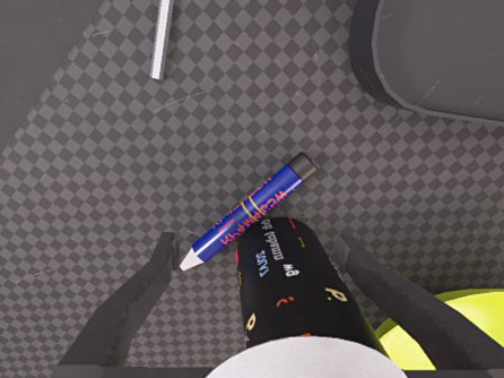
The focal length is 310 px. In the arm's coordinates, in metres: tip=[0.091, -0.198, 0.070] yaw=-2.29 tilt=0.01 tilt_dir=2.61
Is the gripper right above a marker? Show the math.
Marker: pixel (250, 211)
Where the gripper would land: (249, 214)
Gap right in the picture ≈ 0.001 m
Gap up in the picture ≈ 0.002 m
Picture right, in the arm's axes = (cos(yaw), sin(yaw)) = (cos(-2.29), sin(-2.29)) = (-0.659, -0.752)
Picture up, in the arm's axes = (-sin(yaw), cos(yaw)) = (0.752, -0.659)
Move = gap right × picture right + gap up × picture up = 0.001 × (-0.659, -0.752) + 0.002 × (0.752, -0.659) = (0.001, -0.002) m
Target = tip + move = (0.091, -0.198) + (0.001, -0.002) = (0.092, -0.200) m
Distance to move = √(0.001² + (-0.002)²) = 0.002 m
Lined up (within 0.02 m)? 0.002 < 0.02, so yes
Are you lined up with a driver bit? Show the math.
Driver bit: pixel (163, 28)
Where the gripper would land: (249, 214)
Gap right in the picture ≈ -0.056 m
Gap up in the picture ≈ 0.116 m
Picture right, in the arm's axes = (cos(yaw), sin(yaw)) = (cos(-2.29), sin(-2.29)) = (-0.659, -0.752)
Picture up, in the arm's axes = (-sin(yaw), cos(yaw)) = (0.752, -0.659)
Move = gap right × picture right + gap up × picture up = -0.056 × (-0.659, -0.752) + 0.116 × (0.752, -0.659) = (0.124, -0.034) m
Target = tip + move = (0.091, -0.198) + (0.124, -0.034) = (0.215, -0.232) m
Distance to move = √(0.124² + (-0.034)²) = 0.129 m
Lined up (within 0.02 m)? 0.129 ≥ 0.02, so no
